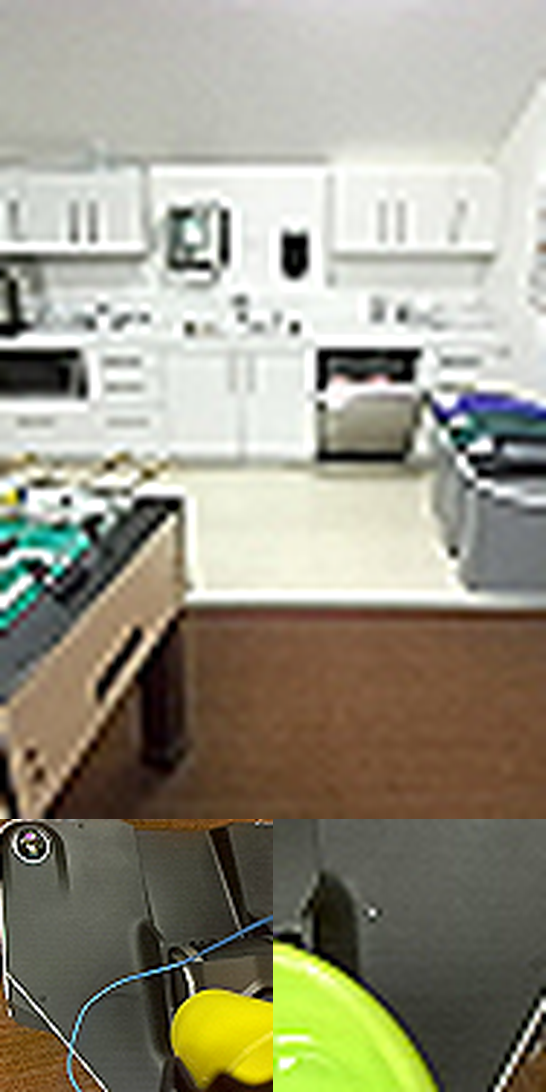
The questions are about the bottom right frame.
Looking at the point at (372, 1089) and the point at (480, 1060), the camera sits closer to the point at (372, 1089).
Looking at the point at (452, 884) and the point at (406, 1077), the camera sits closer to the point at (406, 1077).
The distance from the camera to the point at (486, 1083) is 40.1 centimetres.
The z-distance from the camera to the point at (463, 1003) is 41.7 centimetres.
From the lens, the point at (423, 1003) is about 42.7 centimetres away.
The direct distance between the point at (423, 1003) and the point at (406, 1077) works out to 28.8 centimetres.
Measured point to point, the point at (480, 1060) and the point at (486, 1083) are 1.7 centimetres apart.
